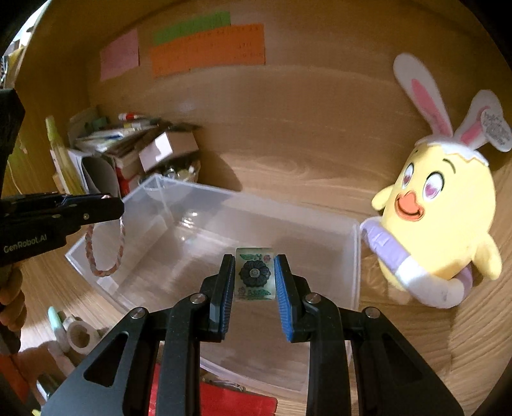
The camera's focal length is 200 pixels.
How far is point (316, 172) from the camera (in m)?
0.278
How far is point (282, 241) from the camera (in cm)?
22.3
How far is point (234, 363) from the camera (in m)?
0.138
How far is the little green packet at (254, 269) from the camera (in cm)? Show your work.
Real span ≈ 3.4 cm
Opposite edges: (254, 247), (254, 300)
Span in the image = 300 - 247 = 53 px
Distance from the camera = focal length * real span / span in the image = 200 * 3.4 / 53 = 12.8 cm
